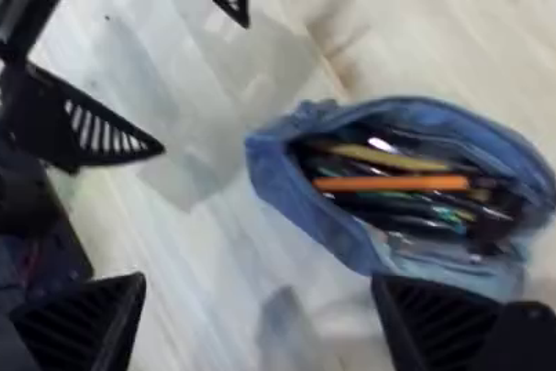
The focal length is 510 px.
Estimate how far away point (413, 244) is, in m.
0.379
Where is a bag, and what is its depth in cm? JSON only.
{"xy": [446, 126], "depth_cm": 34.2}
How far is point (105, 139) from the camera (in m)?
0.314
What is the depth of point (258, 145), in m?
0.385
